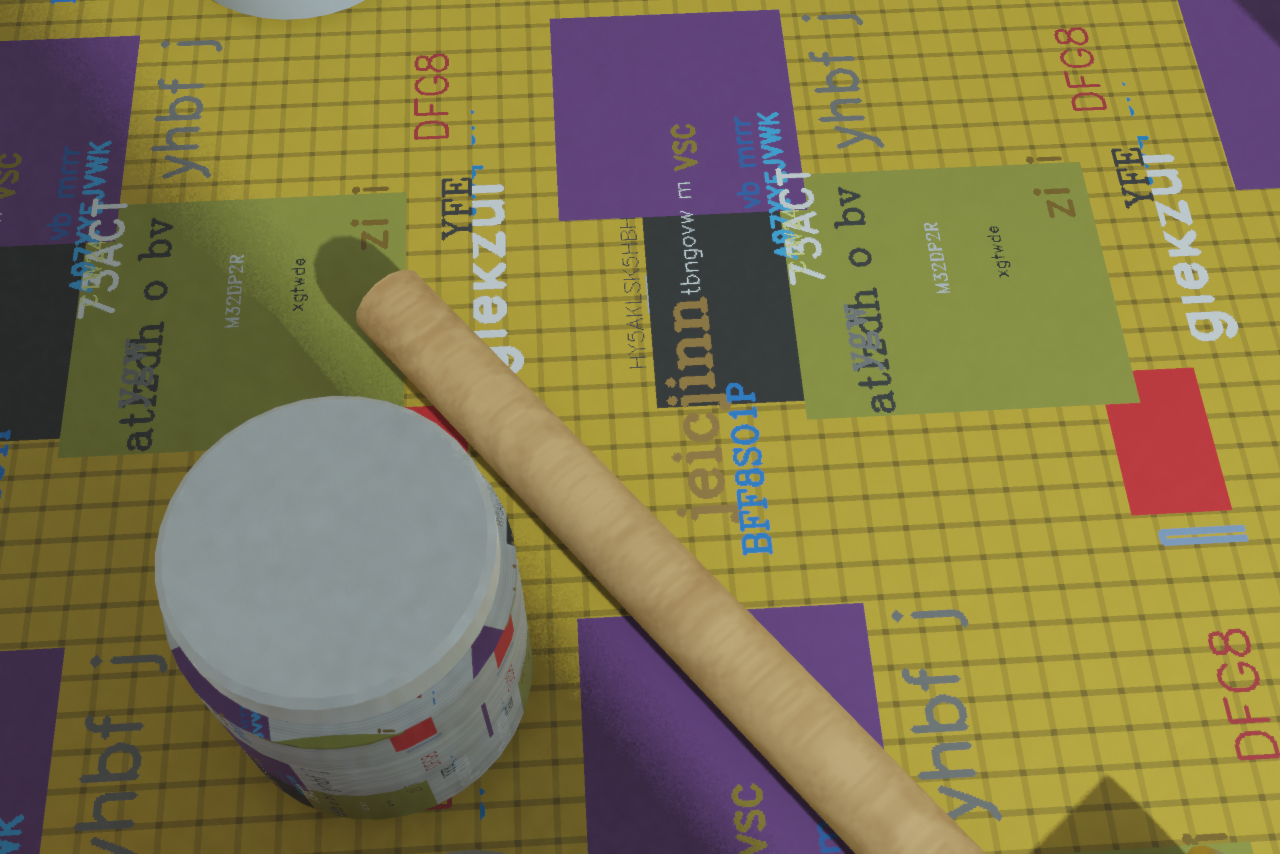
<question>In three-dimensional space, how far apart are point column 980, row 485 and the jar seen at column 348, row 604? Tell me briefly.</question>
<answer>Approximately 20.9 centimeters.</answer>
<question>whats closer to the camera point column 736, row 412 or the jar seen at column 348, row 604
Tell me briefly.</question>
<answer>The jar seen at column 348, row 604 is nearer.</answer>
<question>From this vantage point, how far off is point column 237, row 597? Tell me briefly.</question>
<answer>Roughly 33.0 centimeters.</answer>
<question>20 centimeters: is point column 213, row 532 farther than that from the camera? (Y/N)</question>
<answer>Y</answer>
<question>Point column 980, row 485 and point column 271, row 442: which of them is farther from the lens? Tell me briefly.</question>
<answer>That's point column 980, row 485.</answer>
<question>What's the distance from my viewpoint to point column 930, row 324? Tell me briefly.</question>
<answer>About 47.8 centimeters from the camera.</answer>
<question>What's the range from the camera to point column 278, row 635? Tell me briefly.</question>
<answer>Estimated at 32.6 centimeters.</answer>
